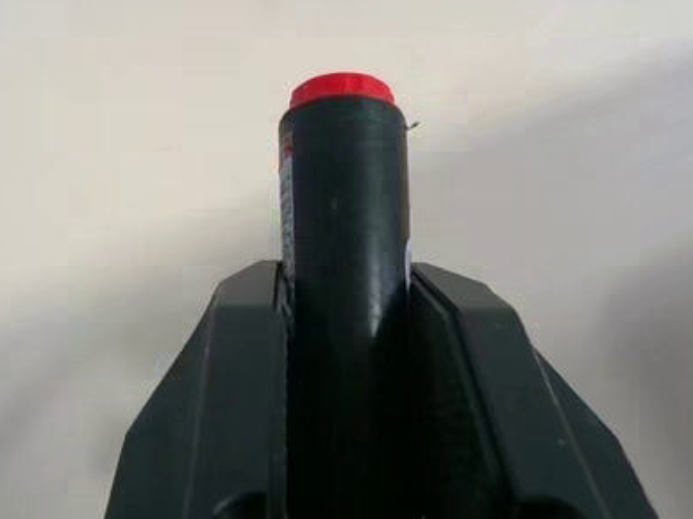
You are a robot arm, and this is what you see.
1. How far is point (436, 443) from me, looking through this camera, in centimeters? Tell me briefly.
Looking through the camera, point (436, 443) is about 7.6 centimeters away.
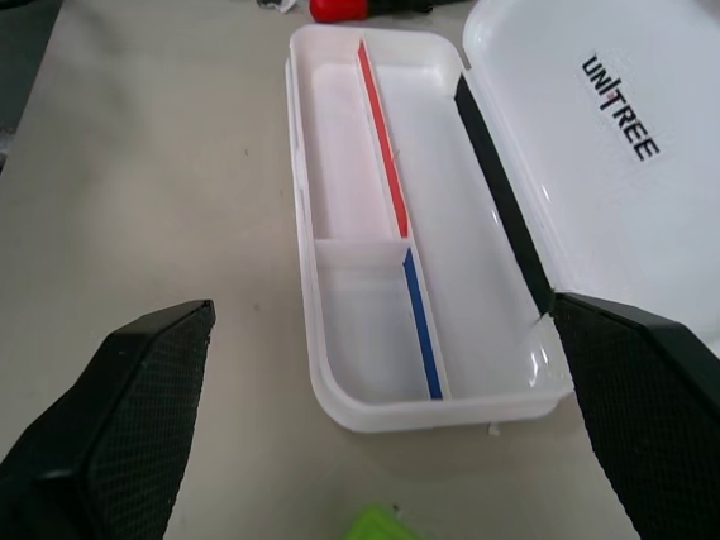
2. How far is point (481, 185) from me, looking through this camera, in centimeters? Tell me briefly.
Looking through the camera, point (481, 185) is about 21.7 centimeters away.
